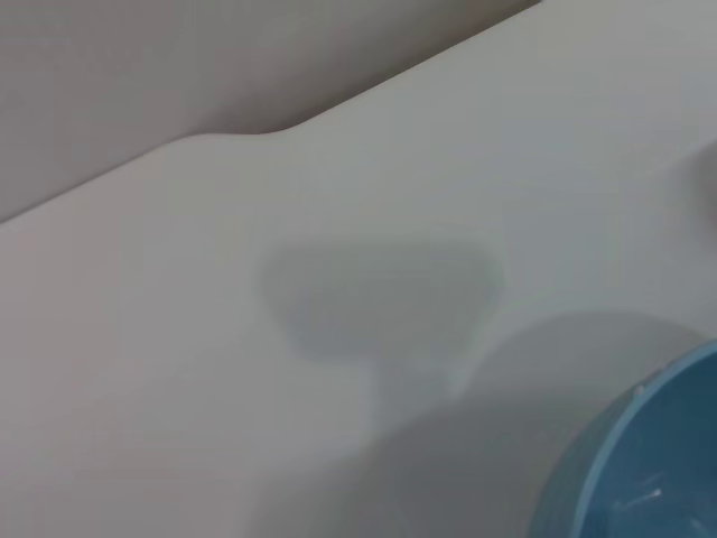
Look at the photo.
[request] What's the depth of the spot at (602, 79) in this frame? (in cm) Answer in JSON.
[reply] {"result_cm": 33.7}
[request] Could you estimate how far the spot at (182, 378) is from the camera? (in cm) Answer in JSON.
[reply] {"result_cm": 29.3}
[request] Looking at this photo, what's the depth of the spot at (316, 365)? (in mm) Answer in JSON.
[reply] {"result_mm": 290}
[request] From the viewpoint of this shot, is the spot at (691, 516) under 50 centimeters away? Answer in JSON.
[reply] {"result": true}
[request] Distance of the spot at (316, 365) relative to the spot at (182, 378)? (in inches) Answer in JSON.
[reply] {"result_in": 2.3}
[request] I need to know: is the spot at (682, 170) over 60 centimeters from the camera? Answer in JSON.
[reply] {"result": false}
